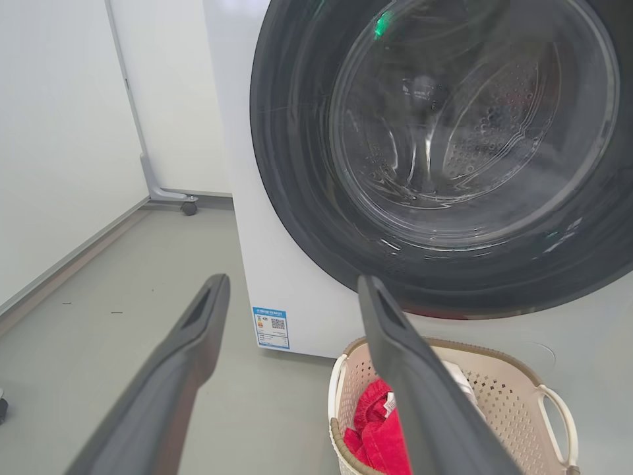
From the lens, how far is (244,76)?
38.4 cm

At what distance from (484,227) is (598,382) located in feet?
1.415

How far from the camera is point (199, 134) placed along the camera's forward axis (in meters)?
1.020

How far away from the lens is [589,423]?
1.746 feet

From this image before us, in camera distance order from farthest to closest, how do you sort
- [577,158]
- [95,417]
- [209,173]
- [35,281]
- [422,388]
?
[209,173]
[35,281]
[95,417]
[577,158]
[422,388]

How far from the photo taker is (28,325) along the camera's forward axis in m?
0.722

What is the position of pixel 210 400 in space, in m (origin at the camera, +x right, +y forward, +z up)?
(-0.189, 0.570, -0.290)

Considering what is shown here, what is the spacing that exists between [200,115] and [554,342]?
1.019 m

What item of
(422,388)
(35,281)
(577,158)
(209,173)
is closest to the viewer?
(422,388)

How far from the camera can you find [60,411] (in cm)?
54.7

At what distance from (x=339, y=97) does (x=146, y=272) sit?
757mm

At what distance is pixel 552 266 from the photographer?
394mm

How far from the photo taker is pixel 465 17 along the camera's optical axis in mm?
332

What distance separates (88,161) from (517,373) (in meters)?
1.083

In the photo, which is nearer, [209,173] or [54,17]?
[54,17]

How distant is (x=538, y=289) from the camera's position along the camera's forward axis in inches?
16.11

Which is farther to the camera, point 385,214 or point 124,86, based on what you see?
point 124,86

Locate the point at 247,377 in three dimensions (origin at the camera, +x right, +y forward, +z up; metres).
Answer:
(-0.129, 0.611, -0.266)

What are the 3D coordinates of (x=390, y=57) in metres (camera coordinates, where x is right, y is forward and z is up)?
(0.085, 0.369, 0.206)

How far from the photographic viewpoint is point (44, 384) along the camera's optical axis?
1.943ft

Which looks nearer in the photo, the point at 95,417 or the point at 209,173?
the point at 95,417

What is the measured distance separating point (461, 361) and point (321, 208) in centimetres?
31.5

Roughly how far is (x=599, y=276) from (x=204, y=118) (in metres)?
0.997
